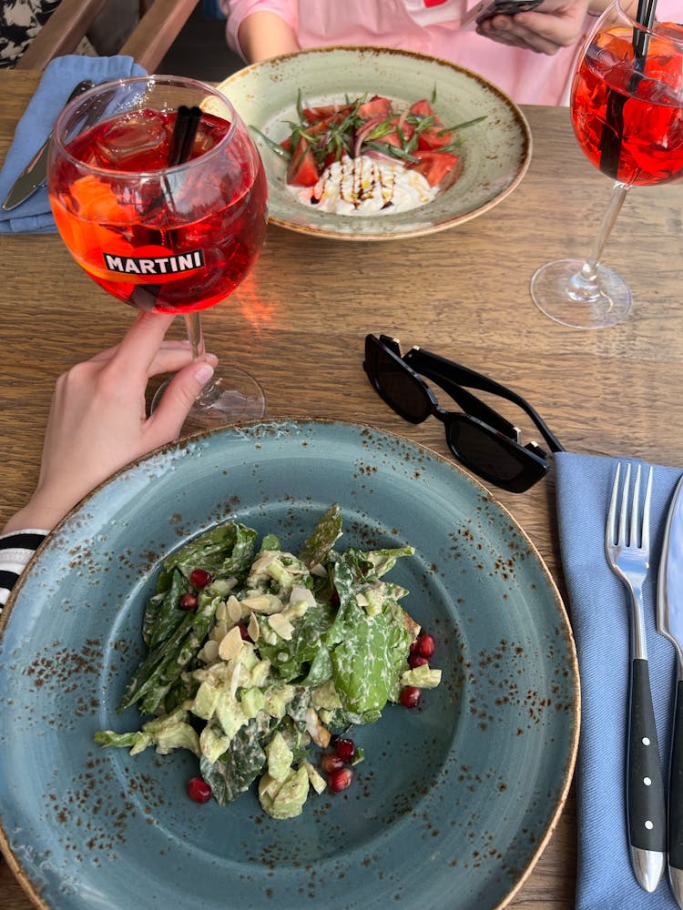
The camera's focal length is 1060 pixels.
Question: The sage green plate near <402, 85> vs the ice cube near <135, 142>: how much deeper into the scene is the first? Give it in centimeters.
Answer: Something like 24.0 cm.

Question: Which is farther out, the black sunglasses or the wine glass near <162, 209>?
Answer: It would be the black sunglasses.

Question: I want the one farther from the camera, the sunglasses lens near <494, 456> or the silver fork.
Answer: The sunglasses lens sits farther back.

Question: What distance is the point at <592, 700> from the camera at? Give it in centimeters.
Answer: About 51.2 cm from the camera.

